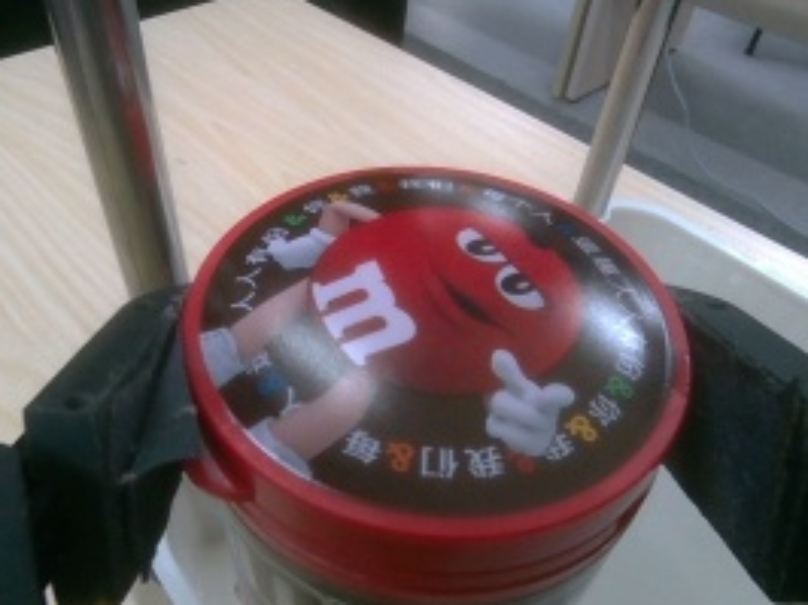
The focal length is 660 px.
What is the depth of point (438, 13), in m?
2.139
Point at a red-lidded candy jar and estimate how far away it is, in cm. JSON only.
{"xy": [432, 326], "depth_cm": 7.8}
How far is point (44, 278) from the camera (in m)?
0.314
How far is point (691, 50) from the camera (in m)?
2.026
